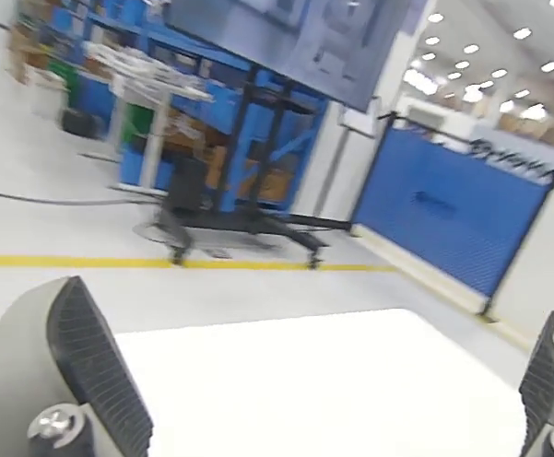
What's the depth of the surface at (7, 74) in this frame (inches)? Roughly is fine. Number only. 213
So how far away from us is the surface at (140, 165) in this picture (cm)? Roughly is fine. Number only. 325
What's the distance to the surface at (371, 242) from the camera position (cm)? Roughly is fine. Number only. 395
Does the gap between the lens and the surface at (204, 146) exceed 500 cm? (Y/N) N
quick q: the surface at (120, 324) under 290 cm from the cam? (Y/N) Y
